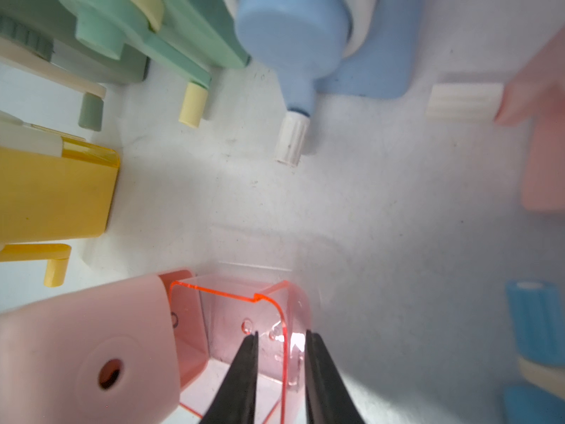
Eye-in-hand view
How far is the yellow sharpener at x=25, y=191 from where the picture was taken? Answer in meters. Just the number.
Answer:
0.128
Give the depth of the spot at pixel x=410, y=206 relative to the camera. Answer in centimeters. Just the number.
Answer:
9.7
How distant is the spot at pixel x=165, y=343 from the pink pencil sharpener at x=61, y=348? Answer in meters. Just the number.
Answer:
0.033
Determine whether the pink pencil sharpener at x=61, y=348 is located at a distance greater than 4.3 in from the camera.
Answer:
no
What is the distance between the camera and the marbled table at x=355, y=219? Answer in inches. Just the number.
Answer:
4.1
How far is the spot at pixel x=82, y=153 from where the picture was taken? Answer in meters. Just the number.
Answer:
0.145
